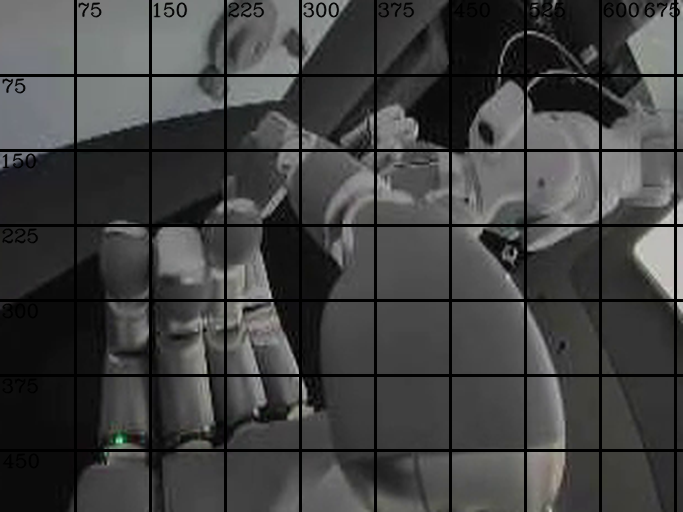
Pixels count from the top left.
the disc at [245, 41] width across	58 millimetres.
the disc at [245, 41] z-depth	200 millimetres.
